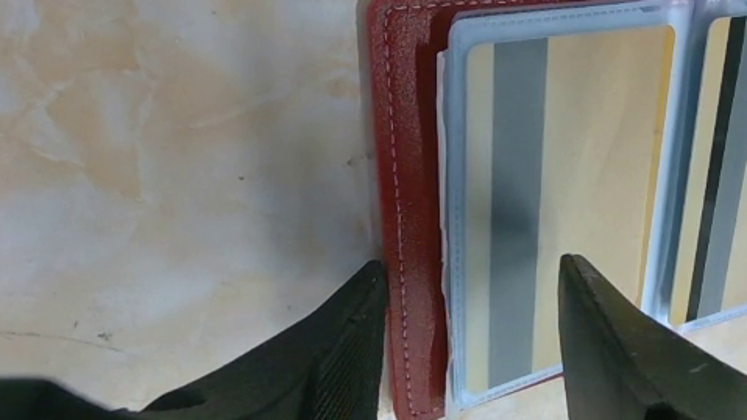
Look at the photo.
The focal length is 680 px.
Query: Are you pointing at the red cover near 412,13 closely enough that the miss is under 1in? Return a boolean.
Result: false
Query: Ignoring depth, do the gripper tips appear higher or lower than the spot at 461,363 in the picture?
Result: In the picture, the gripper tips appear higher than the spot at 461,363.
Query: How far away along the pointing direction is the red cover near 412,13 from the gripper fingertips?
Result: About 2.7cm, forward only.
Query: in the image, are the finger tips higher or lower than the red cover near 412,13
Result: In the image, the finger tips appear lower than the red cover near 412,13.
